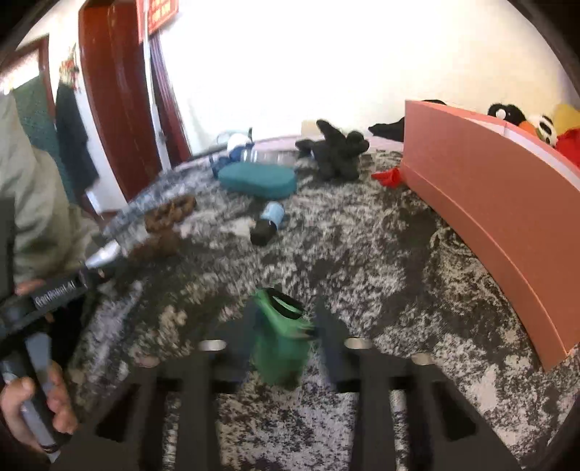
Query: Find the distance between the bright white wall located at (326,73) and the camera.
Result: approximately 0.533m
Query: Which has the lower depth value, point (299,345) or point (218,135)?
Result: point (299,345)
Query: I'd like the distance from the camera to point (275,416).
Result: approximately 0.116m
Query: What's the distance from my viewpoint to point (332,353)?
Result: approximately 0.076m
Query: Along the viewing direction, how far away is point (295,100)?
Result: approximately 0.632m
